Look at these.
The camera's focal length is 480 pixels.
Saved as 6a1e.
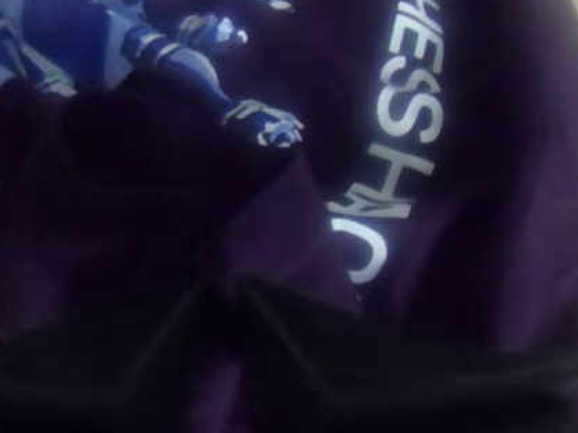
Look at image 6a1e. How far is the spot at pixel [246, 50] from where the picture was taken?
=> It's 0.190 meters away.
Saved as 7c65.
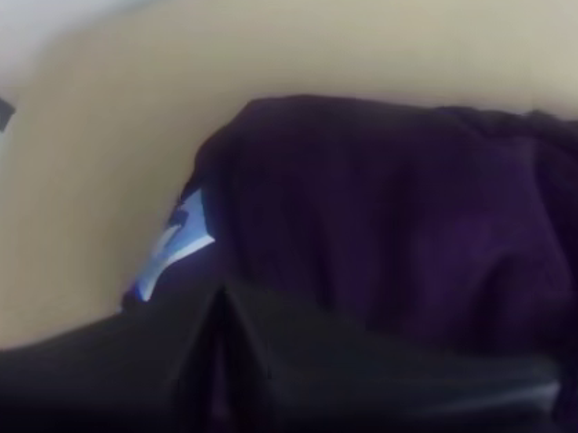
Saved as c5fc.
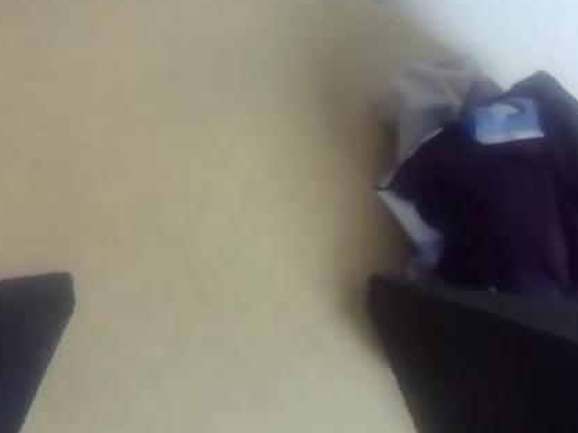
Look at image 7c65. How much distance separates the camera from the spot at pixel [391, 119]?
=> 0.198 meters, roughly.
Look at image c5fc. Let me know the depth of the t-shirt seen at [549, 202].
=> It's roughly 0.239 meters from the lens.
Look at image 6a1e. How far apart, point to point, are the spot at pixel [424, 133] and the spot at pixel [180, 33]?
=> Roughly 0.111 meters.
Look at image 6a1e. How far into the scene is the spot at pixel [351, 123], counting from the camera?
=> About 0.177 meters.
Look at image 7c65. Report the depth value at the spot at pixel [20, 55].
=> The camera is 1.074 meters from the spot at pixel [20, 55].
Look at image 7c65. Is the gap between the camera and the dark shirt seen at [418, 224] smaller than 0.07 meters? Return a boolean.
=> False
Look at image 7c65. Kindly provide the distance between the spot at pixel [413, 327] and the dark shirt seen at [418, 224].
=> Best guess: 0.036 meters.
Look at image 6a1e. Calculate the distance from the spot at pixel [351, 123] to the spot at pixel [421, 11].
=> I'd say 0.067 meters.
